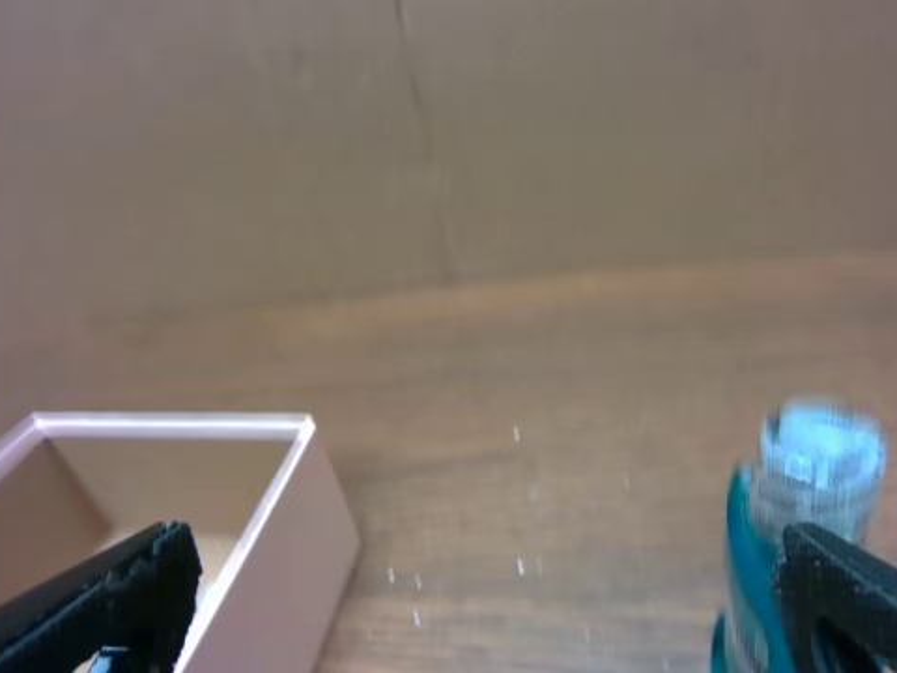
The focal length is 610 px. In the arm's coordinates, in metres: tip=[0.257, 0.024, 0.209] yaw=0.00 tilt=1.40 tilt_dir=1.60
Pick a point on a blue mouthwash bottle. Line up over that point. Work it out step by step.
Blue mouthwash bottle: at (811, 483)
Where the gripper would land: below the image
Offset right in the image ≈ 0.084 m
Offset up in the image ≈ 0.055 m
Image right, in the arm's axes = (cos(yaw), sin(yaw)) = (cos(0.00), sin(0.00)) = (1.000, 0.000)
Image up, in the arm's axes = (-sin(yaw), cos(yaw)) = (0.000, 1.000)
Move = offset right × image right + offset up × image up = 0.084 × (1.000, 0.000) + 0.055 × (0.000, 1.000) = (0.084, 0.055) m
Goal = tip + move = (0.257, 0.024) + (0.084, 0.055) = (0.341, 0.079) m
Distance to move = √(0.084² + 0.055²) = 0.100 m
Lined up already (within 0.02 m)? 0.100 ≥ 0.02, so no
